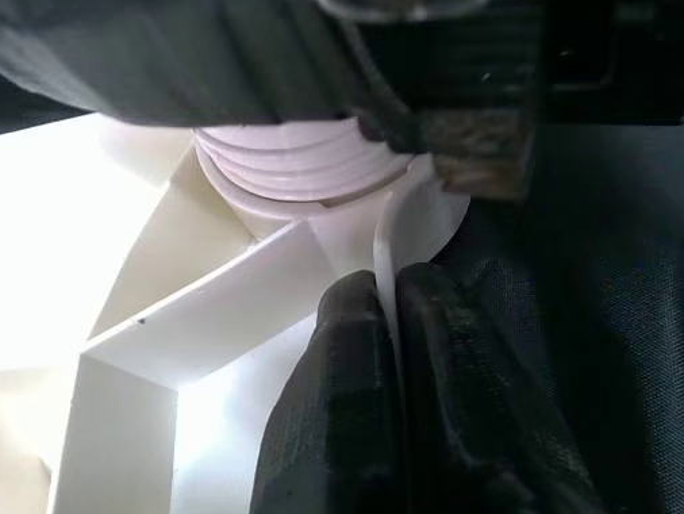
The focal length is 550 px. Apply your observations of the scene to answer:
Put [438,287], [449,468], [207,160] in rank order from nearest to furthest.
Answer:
[449,468] → [438,287] → [207,160]

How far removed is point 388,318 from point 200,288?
56 millimetres

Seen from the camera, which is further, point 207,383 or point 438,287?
point 207,383

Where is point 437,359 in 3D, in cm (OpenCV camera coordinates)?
(1.2, 1.2, 6.6)

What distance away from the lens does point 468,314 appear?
0.073 m

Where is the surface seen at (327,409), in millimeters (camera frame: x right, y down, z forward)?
(-2, 17, 62)

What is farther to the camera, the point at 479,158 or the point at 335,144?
the point at 335,144

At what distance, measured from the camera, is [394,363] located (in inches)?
2.85

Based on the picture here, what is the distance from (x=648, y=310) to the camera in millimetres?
114

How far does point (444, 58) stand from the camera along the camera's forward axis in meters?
0.059

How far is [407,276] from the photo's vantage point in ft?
0.282

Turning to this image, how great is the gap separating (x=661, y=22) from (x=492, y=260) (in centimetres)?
7.3

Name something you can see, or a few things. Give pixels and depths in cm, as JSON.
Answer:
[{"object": "tabletop", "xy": [665, 338], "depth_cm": 11.1}]

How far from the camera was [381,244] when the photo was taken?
0.315 ft

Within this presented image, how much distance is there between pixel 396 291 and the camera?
86mm

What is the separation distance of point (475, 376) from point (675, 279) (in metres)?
0.077

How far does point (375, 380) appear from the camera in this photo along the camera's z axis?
6.6 centimetres

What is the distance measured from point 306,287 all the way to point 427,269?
0.168 feet
